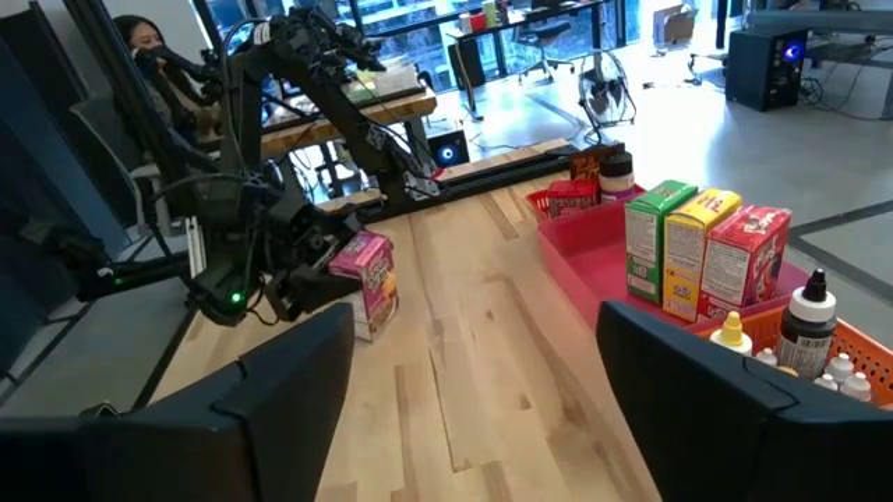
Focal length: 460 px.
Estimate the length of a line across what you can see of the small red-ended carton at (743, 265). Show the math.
Real size ≈ 7.1 cm
Endpoints: (705, 260), (779, 270)
Size in pixels = √((779 − 705)² + (270 − 260)²) = 75 px
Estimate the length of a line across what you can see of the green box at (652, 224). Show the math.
Real size ≈ 13.5 cm
Endpoints: (631, 293), (667, 180)
Size in pixels = √((667 − 631)² + (293 − 180)²) = 119 px
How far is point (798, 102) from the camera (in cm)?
303.3
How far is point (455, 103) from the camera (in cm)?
444.1
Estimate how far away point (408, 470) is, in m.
0.410
